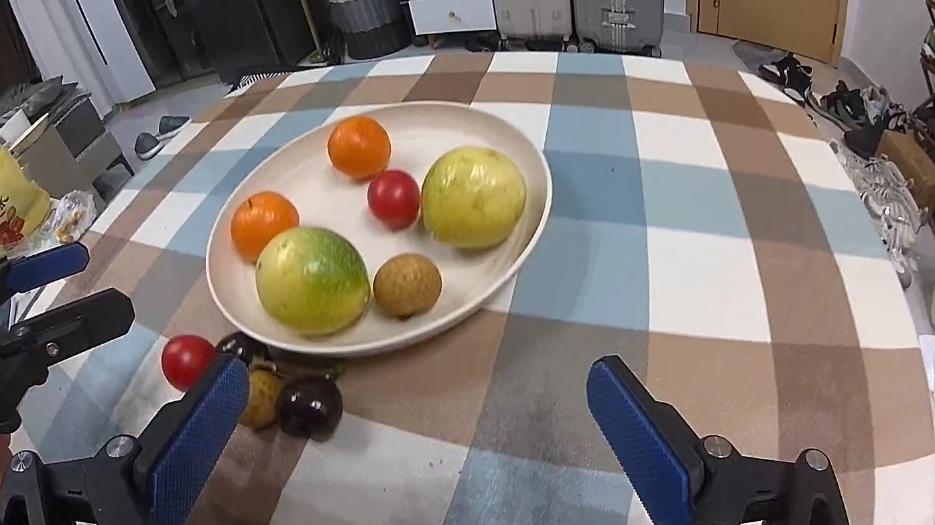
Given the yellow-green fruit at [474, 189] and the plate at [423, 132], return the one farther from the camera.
The plate.
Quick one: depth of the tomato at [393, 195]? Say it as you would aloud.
Twenty-five centimetres.
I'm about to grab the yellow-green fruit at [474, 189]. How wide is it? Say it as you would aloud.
Five centimetres.
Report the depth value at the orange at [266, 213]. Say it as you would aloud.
Twenty-five centimetres.
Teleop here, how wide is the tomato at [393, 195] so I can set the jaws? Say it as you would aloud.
Four centimetres.
